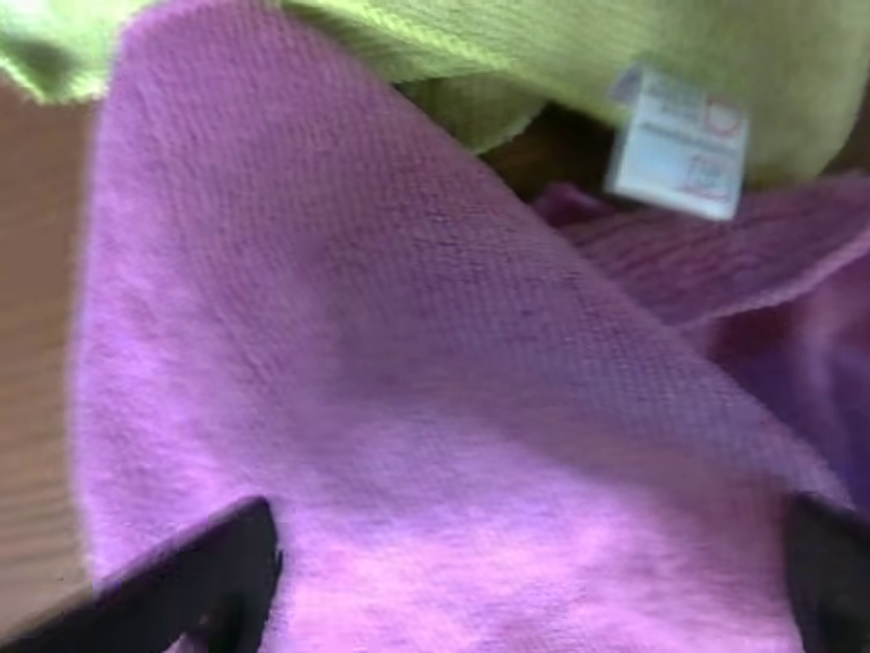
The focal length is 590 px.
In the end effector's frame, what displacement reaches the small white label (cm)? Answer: Right 2.6 centimetres, up 5.6 centimetres and forward 3.1 centimetres
